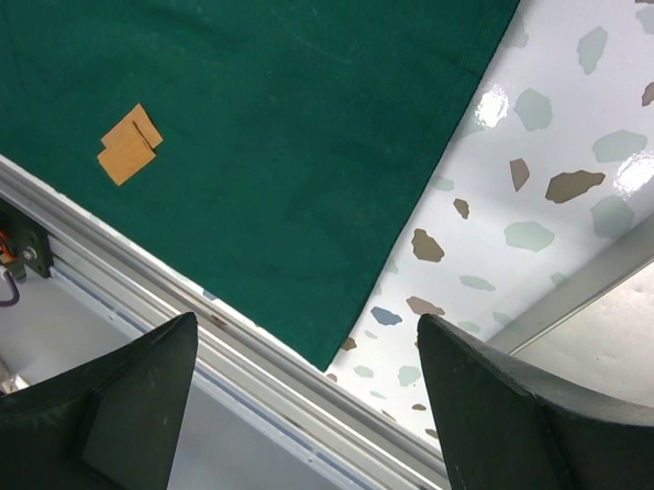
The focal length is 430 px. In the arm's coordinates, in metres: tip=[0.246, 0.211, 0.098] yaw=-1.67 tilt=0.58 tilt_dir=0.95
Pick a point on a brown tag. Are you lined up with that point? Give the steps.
Brown tag: pixel (128, 153)
Spot straight below the gripper: (396, 220)
Offset right in the image ≈ -0.189 m
Offset up in the image ≈ 0.001 m
Image right, in the arm's axes = (cos(yaw), sin(yaw)) = (cos(-1.67), sin(-1.67)) = (-0.099, -0.995)
Image up, in the arm's axes = (-sin(yaw), cos(yaw)) = (0.995, -0.099)
Move = offset right × image right + offset up × image up = -0.189 × (-0.099, -0.995) + 0.001 × (0.995, -0.099) = (0.020, 0.188) m
New position = tip + move = (0.246, 0.211) + (0.020, 0.188) = (0.266, 0.399) m
Length of the move = √(0.020² + 0.188²) = 0.189 m
Lined up (within 0.02 m)? 0.189 ≥ 0.02, so no
